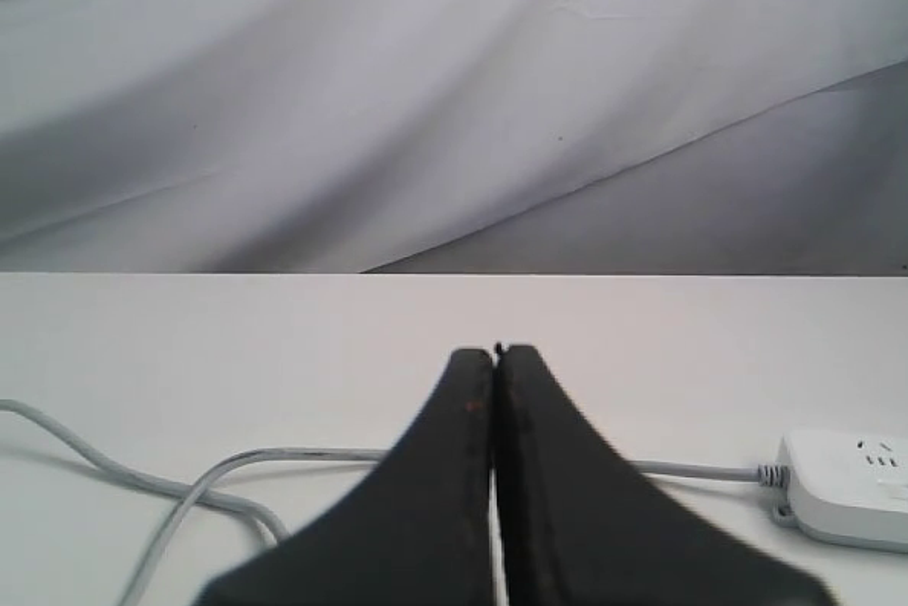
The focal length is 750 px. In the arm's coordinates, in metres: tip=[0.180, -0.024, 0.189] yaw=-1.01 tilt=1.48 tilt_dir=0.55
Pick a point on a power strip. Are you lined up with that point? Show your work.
Power strip: at (884, 493)
Where the gripper would land, going straight down: below the image
Offset right in the image ≈ 0.220 m
Offset up in the image ≈ 0.204 m
Image right, in the arm's axes = (cos(yaw), sin(yaw)) = (cos(-1.01), sin(-1.01)) = (0.532, -0.847)
Image up, in the arm's axes = (-sin(yaw), cos(yaw)) = (0.847, 0.532)
Move = offset right × image right + offset up × image up = 0.220 × (0.532, -0.847) + 0.204 × (0.847, 0.532) = (0.290, -0.078) m
Goal = tip + move = (0.180, -0.024) + (0.290, -0.078) = (0.470, -0.102) m
Distance to move = √(0.290² + (-0.078)²) = 0.300 m
Lined up (within 0.02 m)? 0.300 ≥ 0.02, so no
